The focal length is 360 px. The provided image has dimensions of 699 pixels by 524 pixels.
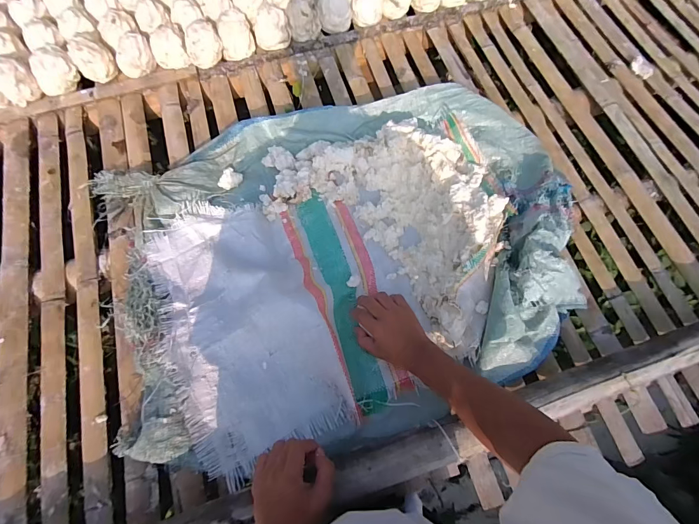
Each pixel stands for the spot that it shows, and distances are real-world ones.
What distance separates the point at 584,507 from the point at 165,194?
0.763 m

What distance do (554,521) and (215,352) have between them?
0.520 m

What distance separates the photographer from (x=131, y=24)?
32.85 inches

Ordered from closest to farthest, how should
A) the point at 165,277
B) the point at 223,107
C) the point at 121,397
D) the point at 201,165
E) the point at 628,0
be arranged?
the point at 121,397, the point at 165,277, the point at 201,165, the point at 223,107, the point at 628,0

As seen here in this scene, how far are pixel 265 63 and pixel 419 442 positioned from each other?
0.905m

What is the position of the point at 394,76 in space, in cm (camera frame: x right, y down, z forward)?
(11.5, -46.7, 90.3)

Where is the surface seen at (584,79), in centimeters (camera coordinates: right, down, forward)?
(57.4, -44.7, 87.5)

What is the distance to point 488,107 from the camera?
806mm

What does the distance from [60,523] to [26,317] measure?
350 mm

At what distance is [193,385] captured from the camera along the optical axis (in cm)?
59.1

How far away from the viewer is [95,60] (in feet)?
2.645

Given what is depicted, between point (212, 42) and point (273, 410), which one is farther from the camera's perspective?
point (212, 42)

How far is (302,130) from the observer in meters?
0.794

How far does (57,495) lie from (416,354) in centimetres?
59.0

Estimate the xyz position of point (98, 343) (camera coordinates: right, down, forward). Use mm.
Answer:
(-447, 144, 636)

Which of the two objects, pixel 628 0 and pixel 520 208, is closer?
pixel 520 208

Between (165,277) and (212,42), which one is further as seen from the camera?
(212,42)

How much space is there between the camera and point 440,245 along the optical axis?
27.07 inches

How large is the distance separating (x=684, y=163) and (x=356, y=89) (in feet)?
2.495

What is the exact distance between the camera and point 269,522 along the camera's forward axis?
44.0 cm

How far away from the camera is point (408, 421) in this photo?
571 millimetres

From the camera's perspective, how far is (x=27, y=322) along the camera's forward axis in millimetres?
650

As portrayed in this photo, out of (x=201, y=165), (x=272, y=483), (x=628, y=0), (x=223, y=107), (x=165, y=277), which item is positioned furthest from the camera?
(x=628, y=0)
